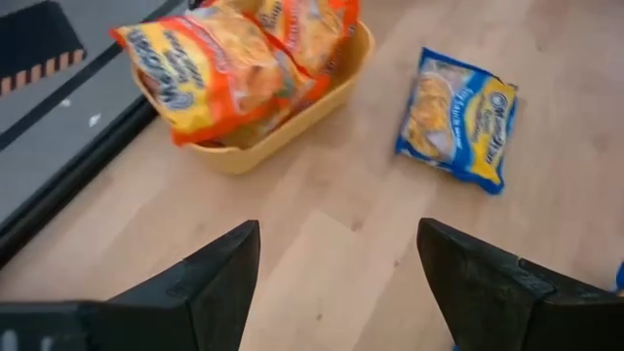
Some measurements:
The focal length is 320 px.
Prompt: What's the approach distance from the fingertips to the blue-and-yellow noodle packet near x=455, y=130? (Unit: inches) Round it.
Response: 8 inches

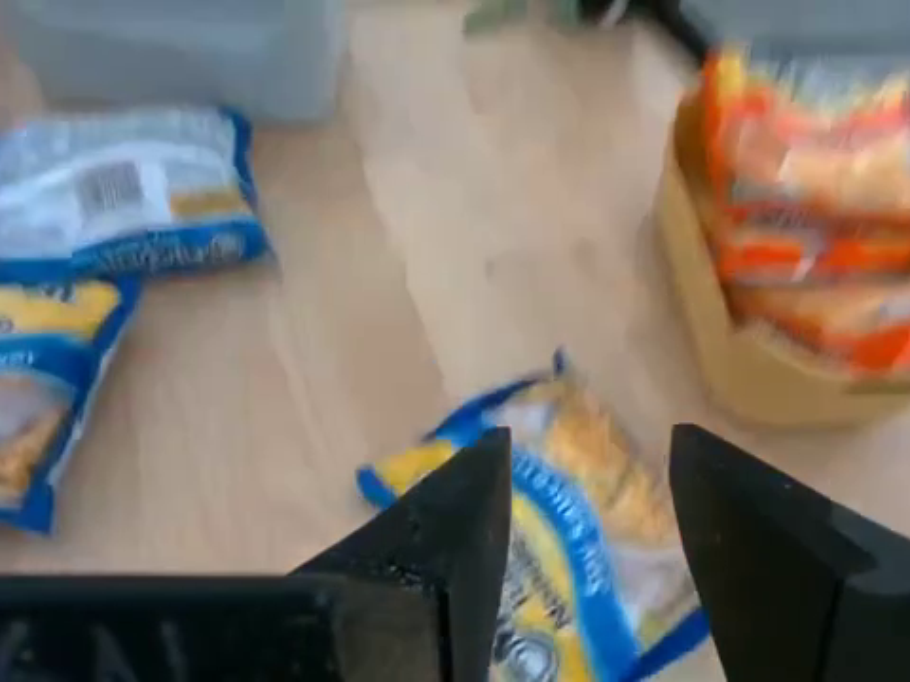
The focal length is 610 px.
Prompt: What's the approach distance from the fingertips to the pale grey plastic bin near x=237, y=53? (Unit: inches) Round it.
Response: 11 inches

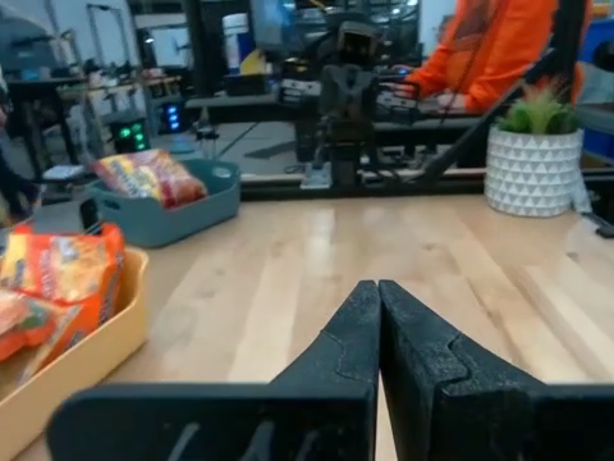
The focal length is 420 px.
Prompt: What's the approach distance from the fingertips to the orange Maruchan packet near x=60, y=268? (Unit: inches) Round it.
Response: 9 inches

